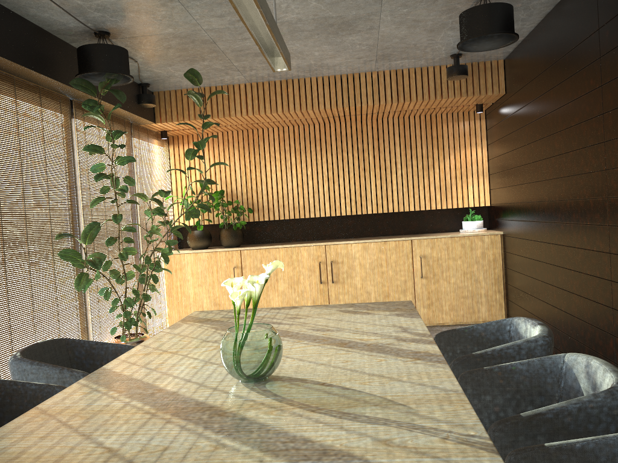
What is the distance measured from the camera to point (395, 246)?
756cm

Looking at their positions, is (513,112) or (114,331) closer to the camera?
(114,331)

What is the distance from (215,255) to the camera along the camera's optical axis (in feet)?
25.6

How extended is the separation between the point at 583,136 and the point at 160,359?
3868 millimetres

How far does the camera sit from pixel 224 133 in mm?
8352

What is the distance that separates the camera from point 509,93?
264 inches

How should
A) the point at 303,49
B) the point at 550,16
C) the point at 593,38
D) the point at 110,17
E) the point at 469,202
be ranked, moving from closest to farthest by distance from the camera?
the point at 593,38 < the point at 110,17 < the point at 550,16 < the point at 303,49 < the point at 469,202

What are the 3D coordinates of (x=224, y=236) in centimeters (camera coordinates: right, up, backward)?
(-126, -7, -793)

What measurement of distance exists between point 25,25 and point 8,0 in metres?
0.36

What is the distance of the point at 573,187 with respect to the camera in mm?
4880

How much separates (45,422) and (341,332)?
1.77 meters

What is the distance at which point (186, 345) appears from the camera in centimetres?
329

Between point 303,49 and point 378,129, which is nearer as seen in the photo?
point 303,49

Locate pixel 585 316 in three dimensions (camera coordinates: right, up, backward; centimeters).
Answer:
(247, -76, -478)

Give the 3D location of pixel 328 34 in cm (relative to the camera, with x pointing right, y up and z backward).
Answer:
(19, 200, -541)

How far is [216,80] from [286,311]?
12.6 ft

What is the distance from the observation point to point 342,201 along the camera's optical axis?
8213 mm

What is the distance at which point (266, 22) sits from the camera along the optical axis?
3.30 metres

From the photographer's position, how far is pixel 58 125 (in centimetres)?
537

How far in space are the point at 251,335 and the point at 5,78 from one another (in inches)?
144

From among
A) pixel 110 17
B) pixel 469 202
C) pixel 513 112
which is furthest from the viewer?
pixel 469 202

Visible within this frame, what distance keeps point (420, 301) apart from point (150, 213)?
12.7ft

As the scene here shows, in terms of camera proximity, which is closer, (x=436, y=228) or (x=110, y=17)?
(x=110, y=17)
